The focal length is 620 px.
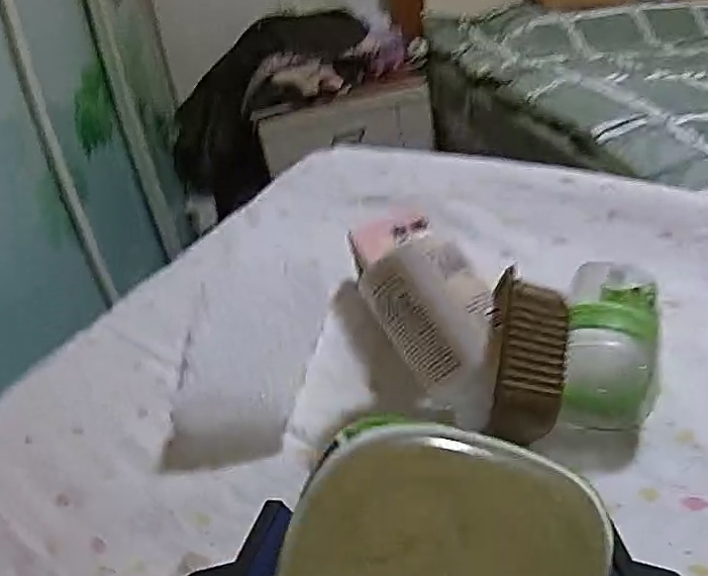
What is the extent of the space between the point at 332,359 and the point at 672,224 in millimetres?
239

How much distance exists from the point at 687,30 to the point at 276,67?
56.45 inches

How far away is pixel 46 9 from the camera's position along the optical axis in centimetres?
114.6

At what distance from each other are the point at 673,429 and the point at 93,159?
1.370 metres

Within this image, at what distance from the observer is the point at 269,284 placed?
1.354 ft

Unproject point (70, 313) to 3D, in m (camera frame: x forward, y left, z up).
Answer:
(0.938, 0.464, -0.031)

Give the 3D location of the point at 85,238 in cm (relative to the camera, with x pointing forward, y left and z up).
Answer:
(103.1, 47.8, 9.6)

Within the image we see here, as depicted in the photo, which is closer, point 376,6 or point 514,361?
point 514,361

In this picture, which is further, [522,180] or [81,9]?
[81,9]

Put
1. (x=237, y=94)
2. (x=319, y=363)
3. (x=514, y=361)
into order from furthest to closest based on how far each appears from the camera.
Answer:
(x=237, y=94)
(x=319, y=363)
(x=514, y=361)

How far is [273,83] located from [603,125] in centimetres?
116.2

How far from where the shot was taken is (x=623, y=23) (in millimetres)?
1875

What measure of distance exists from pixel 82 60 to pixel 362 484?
153.6 cm

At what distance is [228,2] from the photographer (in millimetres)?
2181

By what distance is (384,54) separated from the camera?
82.95 inches

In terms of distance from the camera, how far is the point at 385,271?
0.257 m

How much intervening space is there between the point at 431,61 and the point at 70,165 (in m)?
1.353

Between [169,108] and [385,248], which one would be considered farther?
[169,108]

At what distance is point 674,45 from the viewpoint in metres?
1.756

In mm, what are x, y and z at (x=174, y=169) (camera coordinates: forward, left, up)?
(2108, 637, 425)

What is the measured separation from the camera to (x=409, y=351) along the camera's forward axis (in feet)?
0.842

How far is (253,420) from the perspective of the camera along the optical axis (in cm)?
29.5

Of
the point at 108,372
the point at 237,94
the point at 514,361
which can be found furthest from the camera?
the point at 237,94
